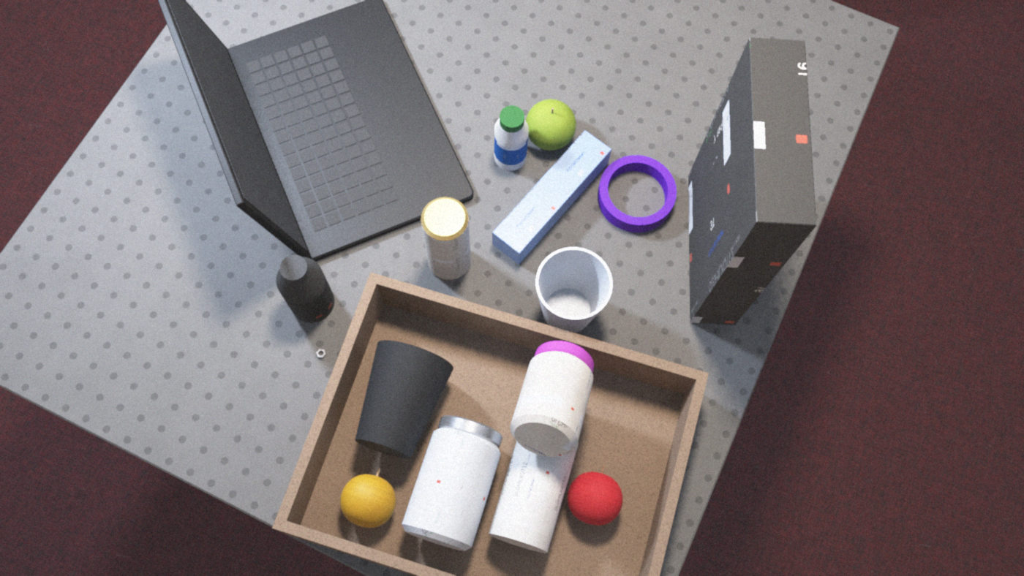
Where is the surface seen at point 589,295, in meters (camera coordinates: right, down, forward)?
(0.094, 0.009, 1.137)

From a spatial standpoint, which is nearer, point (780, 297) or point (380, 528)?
point (380, 528)

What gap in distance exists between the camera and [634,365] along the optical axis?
1067 mm

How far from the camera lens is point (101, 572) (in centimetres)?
177.5

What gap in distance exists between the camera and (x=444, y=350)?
44.27 inches

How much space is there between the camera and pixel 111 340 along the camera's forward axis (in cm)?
112.3

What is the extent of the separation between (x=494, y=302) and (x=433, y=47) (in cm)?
37.4

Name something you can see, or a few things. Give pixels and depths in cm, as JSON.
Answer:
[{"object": "bottle", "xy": [305, 289], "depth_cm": 105.0}, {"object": "cup", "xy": [400, 397], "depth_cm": 101.8}]

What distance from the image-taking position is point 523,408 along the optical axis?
97.0 cm

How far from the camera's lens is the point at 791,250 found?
0.916 m

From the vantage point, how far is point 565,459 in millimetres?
1027

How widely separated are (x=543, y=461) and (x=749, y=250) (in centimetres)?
31.4

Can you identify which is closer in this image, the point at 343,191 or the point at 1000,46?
the point at 343,191

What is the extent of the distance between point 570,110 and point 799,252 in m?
0.339

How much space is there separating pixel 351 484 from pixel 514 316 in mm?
257

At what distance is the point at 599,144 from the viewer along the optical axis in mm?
1183

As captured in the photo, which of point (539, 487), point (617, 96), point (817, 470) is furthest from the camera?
point (817, 470)

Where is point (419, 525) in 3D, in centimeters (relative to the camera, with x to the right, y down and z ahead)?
(-9.7, 24.8, 98.2)
